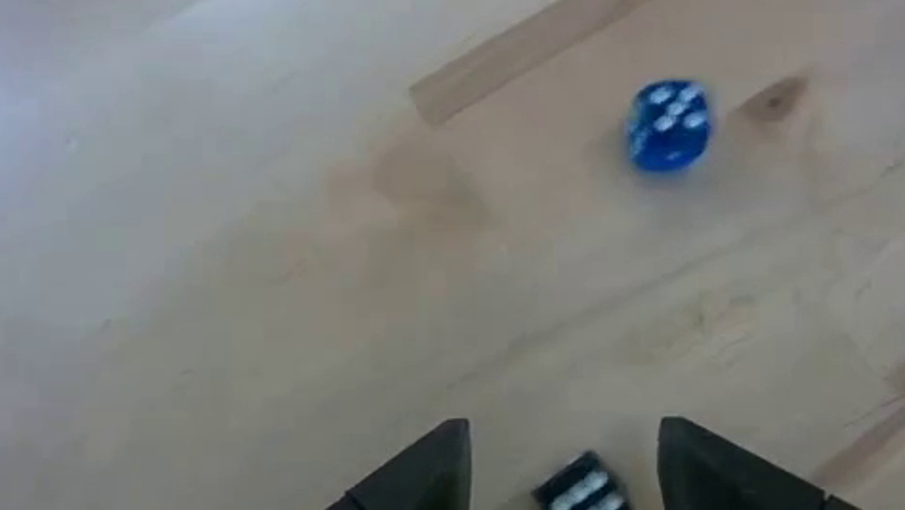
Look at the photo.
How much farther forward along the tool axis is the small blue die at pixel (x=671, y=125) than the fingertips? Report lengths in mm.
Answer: 31 millimetres
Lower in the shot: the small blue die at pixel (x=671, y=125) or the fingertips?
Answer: the fingertips
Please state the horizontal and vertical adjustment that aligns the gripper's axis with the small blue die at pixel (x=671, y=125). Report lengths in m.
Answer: 0.021 metres to the right and 0.052 metres up
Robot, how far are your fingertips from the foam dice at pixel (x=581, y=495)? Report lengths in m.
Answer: 0.010 metres
